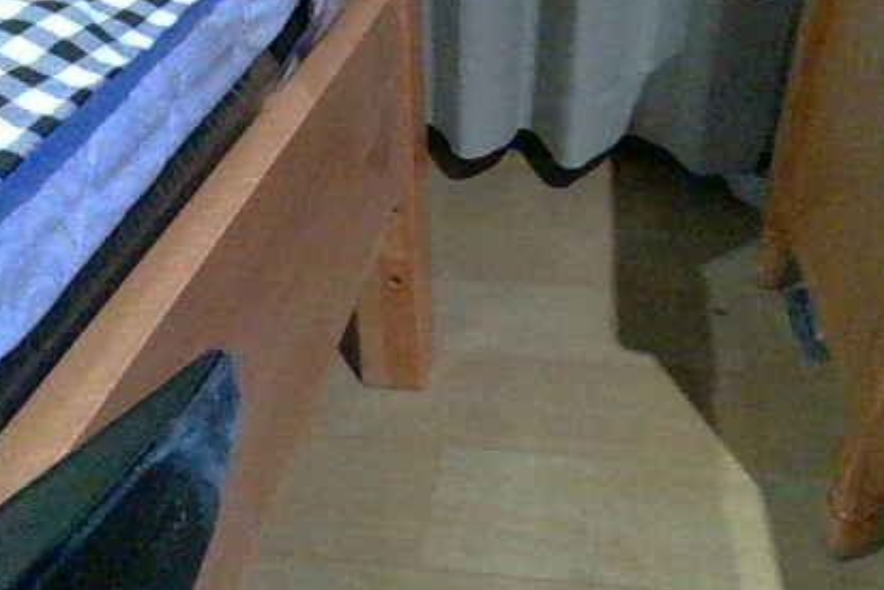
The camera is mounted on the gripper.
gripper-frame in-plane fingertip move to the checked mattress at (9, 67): 16.0 cm to the left / 2.4 cm down.
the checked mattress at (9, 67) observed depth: 26.2 cm.
